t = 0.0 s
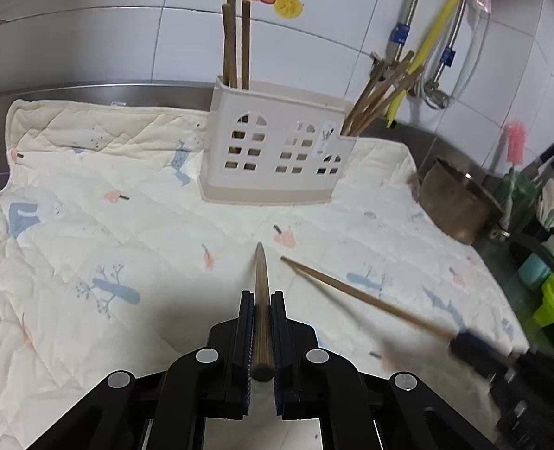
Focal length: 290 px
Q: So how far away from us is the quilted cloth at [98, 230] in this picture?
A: 25.3 cm.
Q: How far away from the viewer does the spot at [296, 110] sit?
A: 29.1 cm.
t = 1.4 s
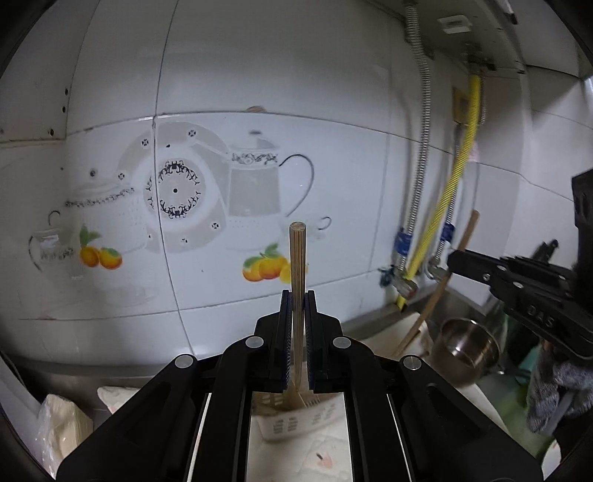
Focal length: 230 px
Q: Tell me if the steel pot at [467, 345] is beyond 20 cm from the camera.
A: Yes.
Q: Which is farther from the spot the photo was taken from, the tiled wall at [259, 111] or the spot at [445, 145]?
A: The spot at [445, 145].
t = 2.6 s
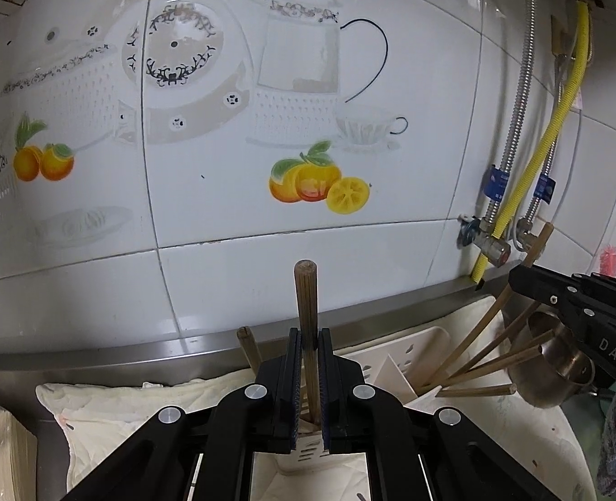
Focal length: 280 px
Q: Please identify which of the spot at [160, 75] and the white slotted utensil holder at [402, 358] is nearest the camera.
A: The spot at [160, 75].
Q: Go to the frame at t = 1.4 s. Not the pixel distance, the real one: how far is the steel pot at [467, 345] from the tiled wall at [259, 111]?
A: 68.1 cm.
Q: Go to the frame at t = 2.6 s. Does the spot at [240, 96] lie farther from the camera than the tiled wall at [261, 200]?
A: No.
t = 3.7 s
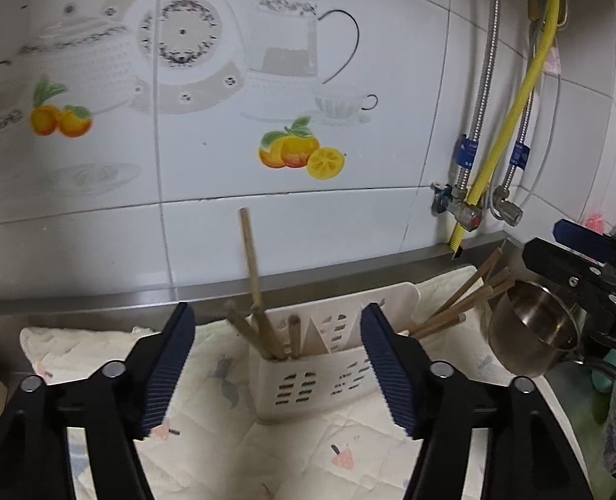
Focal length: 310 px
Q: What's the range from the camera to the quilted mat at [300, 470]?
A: 27.6 cm.
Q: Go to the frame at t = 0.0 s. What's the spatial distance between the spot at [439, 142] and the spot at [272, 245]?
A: 55.2 cm.
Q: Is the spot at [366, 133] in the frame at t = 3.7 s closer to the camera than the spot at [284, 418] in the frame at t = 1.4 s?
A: No.
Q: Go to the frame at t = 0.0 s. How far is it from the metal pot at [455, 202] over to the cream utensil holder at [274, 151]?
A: 32.9 cm.
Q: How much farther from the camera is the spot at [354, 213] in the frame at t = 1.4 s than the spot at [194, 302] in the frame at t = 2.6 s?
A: 9.1 cm.
